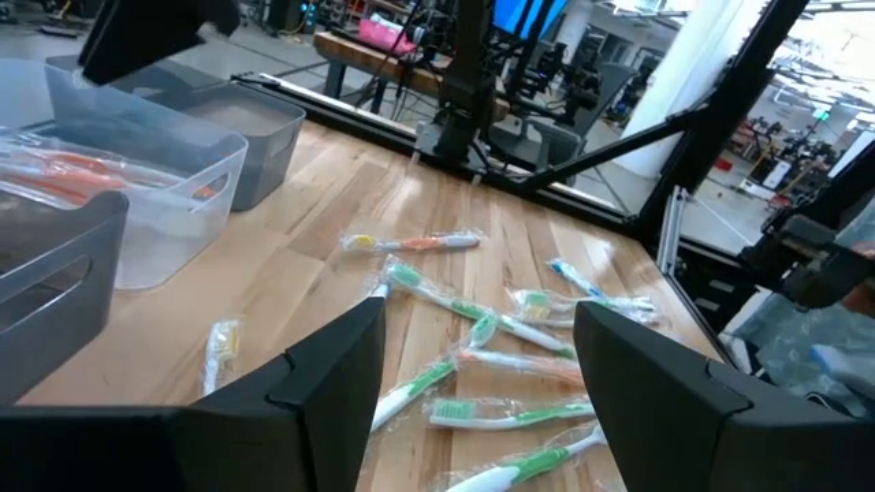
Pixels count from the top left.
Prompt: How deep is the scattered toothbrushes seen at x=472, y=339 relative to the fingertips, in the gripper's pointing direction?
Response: 8.7 inches

